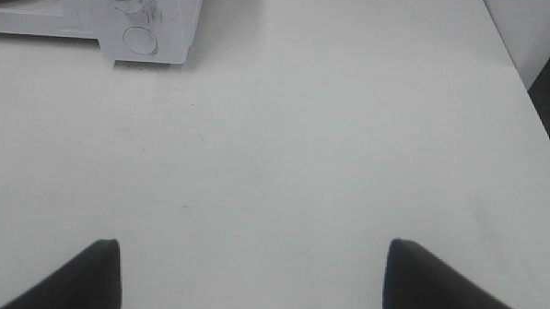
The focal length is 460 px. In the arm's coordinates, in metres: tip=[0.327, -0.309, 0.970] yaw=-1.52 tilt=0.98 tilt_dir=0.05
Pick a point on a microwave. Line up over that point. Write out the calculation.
Microwave: at (133, 0)
Spot straight below the gripper: below the picture
Error right in the picture ≈ -0.109 m
Error up in the picture ≈ 0.328 m
Picture right, in the arm's axes = (cos(yaw), sin(yaw)) = (cos(-1.52), sin(-1.52)) = (0.051, -0.999)
Picture up, in the arm's axes = (-sin(yaw), cos(yaw)) = (0.999, 0.051)
Move = error right * picture right + error up * picture up = -0.109 * (0.051, -0.999) + 0.328 * (0.999, 0.051) = (0.322, 0.126) m
New position = tip + move = (0.327, -0.309) + (0.322, 0.126) = (0.649, -0.183) m
Distance to move = sqrt(0.322^2 + 0.126^2) = 0.346 m
Already lined up (within 0.02 m)? 0.346 >= 0.02, so no
